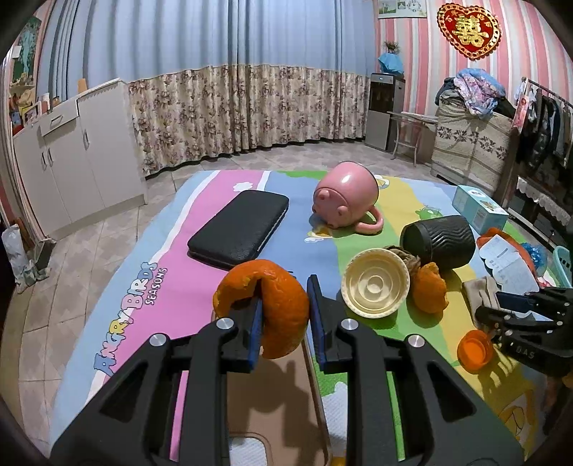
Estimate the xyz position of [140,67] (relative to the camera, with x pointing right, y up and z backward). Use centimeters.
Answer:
(-125.7, 137.5, -120.1)

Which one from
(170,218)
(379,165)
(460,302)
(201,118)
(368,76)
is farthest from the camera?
(368,76)

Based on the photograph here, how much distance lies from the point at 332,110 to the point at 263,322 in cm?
283.3

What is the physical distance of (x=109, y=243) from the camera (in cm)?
100.0

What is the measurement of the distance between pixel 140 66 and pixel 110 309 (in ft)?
6.87

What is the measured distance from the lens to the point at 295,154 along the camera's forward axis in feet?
7.25

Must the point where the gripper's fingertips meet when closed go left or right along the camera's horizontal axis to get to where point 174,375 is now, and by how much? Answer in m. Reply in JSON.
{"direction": "left", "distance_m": 0.038}

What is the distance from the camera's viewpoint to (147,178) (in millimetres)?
1797

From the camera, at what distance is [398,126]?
2.21 metres

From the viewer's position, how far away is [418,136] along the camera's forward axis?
2.09m

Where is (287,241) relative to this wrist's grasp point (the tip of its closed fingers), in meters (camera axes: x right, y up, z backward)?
(0.002, 0.019, -0.130)

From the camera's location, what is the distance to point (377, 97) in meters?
2.30

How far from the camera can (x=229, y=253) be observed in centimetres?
22.2

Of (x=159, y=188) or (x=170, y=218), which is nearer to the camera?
(x=170, y=218)

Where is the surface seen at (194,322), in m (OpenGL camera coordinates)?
(-0.077, -0.079, -0.163)

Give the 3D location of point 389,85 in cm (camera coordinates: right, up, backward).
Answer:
(125.5, 173.9, -206.9)

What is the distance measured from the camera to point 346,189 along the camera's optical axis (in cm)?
25.6

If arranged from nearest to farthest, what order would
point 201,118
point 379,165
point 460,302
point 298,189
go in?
point 460,302 → point 298,189 → point 201,118 → point 379,165

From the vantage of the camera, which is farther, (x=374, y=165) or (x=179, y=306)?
(x=374, y=165)

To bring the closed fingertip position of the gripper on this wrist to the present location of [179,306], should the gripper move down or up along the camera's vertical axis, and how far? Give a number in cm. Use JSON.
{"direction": "down", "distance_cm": 3.6}

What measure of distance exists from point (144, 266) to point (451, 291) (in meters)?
0.35

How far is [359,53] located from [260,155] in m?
1.94

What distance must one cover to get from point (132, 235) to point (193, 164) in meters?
1.18

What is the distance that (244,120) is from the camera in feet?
6.59

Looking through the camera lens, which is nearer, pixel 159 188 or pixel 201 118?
pixel 159 188

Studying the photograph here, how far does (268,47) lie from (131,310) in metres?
2.45

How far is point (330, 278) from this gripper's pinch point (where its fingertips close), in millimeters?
94
